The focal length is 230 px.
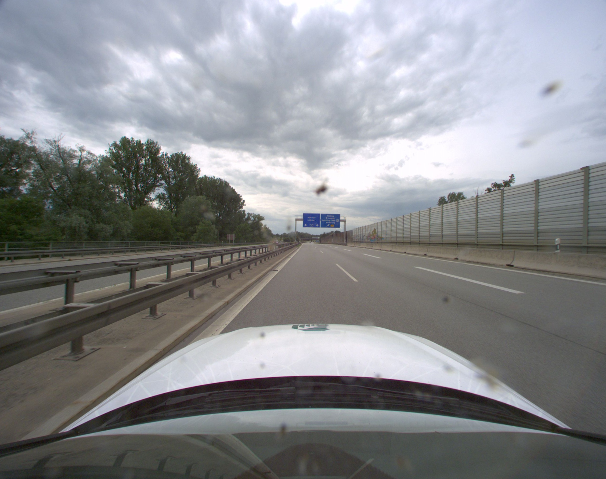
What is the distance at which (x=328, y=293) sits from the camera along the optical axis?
21.4 feet

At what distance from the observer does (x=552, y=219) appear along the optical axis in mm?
10724

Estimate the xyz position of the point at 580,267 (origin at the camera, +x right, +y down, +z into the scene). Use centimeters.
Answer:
(1011, 109, 839)

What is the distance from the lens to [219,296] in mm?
5823

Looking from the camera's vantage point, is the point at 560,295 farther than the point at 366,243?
No

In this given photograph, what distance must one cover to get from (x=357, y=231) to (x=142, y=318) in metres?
51.0

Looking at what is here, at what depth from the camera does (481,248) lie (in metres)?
15.1

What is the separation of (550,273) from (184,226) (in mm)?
75650

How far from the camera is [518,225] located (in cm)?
1242

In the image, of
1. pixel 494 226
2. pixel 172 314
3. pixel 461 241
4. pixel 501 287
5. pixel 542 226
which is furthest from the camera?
pixel 461 241

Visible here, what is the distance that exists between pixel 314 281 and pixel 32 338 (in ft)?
22.7

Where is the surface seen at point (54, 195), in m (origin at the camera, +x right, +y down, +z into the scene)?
(-38.61, -6.40, 34.57)

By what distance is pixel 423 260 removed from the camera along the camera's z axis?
53.3 ft

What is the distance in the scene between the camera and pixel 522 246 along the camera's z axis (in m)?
12.2

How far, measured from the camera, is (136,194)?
219ft

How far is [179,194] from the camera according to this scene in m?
77.8

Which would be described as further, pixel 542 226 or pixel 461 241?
pixel 461 241

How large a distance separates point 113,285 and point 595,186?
1760cm

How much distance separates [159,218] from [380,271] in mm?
55951

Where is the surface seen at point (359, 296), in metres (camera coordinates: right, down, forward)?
(1.43, 1.56, 6.17)

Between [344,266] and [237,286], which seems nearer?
[237,286]

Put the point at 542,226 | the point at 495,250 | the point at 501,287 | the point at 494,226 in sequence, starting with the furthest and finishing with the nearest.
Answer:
the point at 494,226 > the point at 495,250 > the point at 542,226 > the point at 501,287

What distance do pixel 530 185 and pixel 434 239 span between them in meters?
9.23
